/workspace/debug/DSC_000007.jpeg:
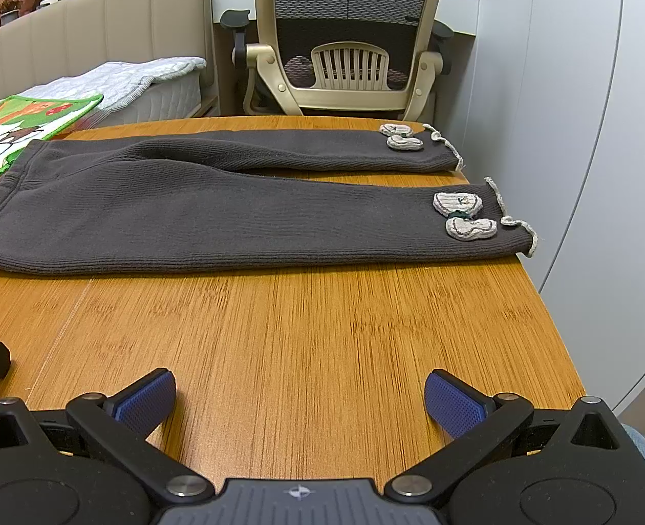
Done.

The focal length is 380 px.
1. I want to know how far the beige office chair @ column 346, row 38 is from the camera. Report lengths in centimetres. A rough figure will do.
83 centimetres
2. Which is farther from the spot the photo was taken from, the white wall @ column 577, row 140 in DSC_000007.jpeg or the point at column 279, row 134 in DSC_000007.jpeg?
the white wall @ column 577, row 140 in DSC_000007.jpeg
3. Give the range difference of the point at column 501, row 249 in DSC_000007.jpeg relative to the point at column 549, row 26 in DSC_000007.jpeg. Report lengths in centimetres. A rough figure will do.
-45 centimetres
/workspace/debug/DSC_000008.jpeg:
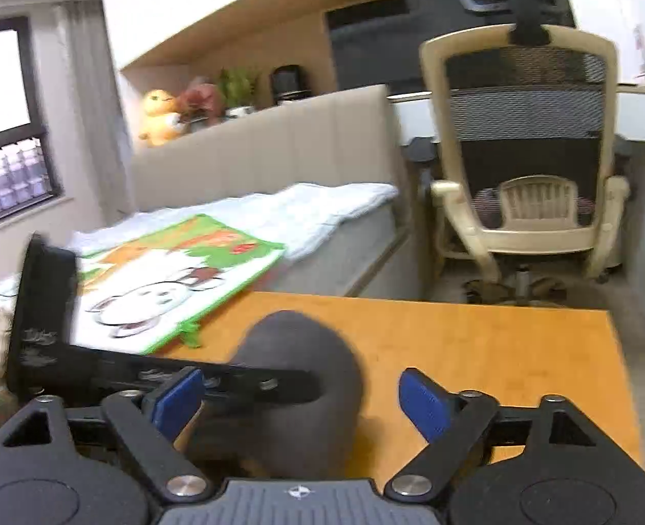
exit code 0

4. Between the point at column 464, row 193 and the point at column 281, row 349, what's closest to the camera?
the point at column 281, row 349
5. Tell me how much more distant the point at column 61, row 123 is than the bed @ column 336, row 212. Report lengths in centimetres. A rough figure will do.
129 centimetres
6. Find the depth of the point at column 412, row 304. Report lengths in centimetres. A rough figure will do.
43 centimetres
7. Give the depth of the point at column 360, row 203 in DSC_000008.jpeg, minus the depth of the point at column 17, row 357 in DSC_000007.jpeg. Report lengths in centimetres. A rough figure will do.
85 centimetres
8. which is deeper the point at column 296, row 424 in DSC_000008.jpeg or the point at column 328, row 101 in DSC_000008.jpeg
the point at column 328, row 101 in DSC_000008.jpeg
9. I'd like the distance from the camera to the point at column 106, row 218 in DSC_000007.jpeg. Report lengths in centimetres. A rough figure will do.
24 centimetres
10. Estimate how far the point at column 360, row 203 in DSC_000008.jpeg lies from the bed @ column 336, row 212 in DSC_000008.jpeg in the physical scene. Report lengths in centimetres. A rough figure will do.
12 centimetres
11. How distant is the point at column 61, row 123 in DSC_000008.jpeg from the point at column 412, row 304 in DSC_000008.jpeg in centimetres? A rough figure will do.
288 centimetres
